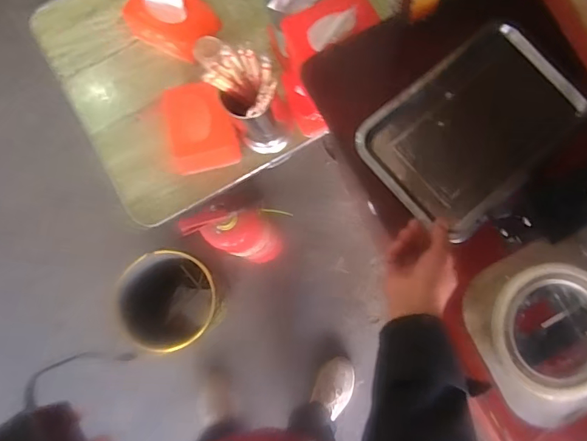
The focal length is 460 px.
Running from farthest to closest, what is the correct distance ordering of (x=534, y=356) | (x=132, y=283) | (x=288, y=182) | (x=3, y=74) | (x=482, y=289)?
(x=3, y=74) → (x=288, y=182) → (x=132, y=283) → (x=534, y=356) → (x=482, y=289)

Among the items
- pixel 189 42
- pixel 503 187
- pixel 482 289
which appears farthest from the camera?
pixel 189 42

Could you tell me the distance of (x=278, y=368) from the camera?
52.74 inches

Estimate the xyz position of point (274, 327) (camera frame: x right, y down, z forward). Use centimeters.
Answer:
(-4.5, 30.5, 135.6)

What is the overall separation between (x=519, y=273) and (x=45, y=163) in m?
1.440

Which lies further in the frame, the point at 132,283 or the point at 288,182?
the point at 288,182

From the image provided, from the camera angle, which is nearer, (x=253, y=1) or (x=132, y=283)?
(x=253, y=1)

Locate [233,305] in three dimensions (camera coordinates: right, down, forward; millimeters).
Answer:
(-154, 234, 1341)

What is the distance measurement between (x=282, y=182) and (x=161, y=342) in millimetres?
526

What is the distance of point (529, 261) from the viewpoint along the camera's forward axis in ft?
1.315

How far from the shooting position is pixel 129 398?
1258mm

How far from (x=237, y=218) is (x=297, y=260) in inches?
14.88

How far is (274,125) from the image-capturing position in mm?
905

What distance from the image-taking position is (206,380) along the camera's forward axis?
4.265 feet

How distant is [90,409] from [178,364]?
0.688ft

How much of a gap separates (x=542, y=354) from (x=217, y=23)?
83.5 centimetres

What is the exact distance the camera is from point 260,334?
1350 millimetres

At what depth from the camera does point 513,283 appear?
1.290 ft

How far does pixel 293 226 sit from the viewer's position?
1.347 meters

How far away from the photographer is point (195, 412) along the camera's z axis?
1281 millimetres

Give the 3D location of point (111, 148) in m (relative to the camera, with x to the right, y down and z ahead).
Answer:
(-0.330, -0.136, 0.960)

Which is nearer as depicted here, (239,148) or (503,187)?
(503,187)

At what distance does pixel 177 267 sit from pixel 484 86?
93.4cm
